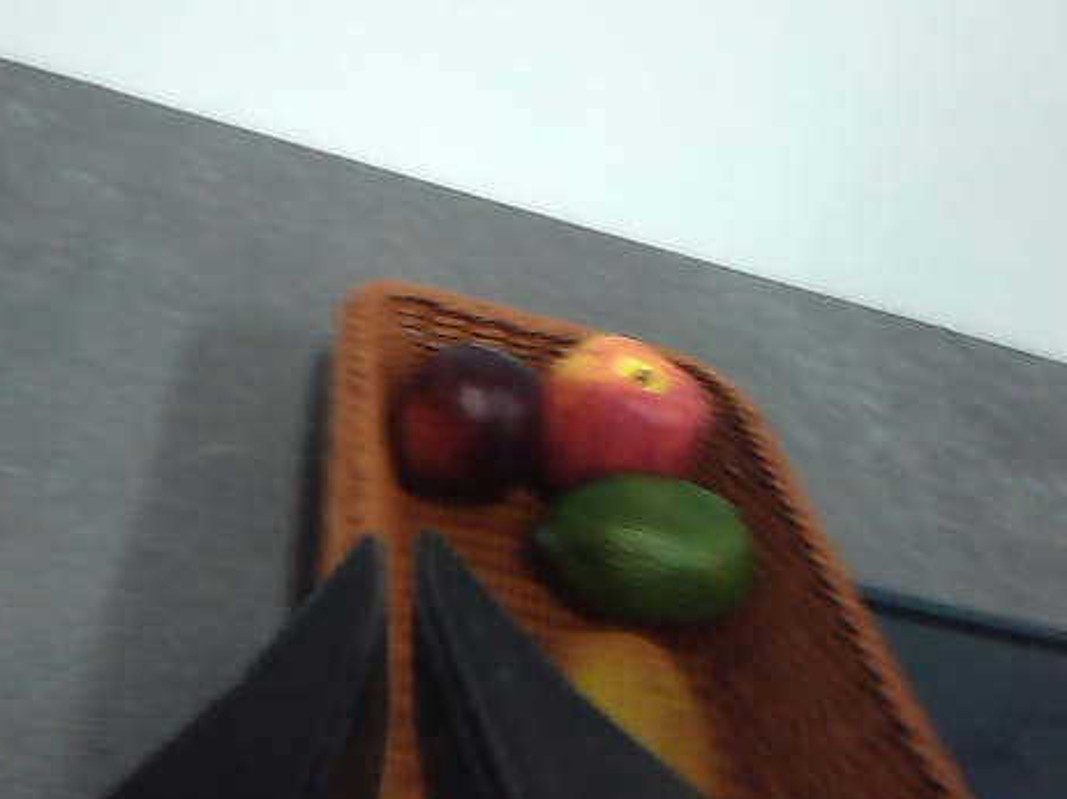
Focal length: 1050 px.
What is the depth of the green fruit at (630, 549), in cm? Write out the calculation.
Real size ≈ 8.1 cm
Endpoints: (533, 536), (752, 567)
Apparent size = √((752 - 533)² + (567 - 536)²) = 221 px
Depth = focal length × real size / apparent size = 1050 × 8.1 / 221 = 38.5 cm
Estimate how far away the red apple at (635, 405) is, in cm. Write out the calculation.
Real size ≈ 7.1 cm
Endpoints: (542, 412), (713, 401)
Apparent size = √((713 - 542)² + (412 - 401)²) = 171 px
Depth = focal length × real size / apparent size = 1050 × 7.1 / 171 = 43.6 cm
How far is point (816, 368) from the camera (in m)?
0.701
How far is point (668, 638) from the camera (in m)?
0.402
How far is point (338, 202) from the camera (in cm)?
68.5
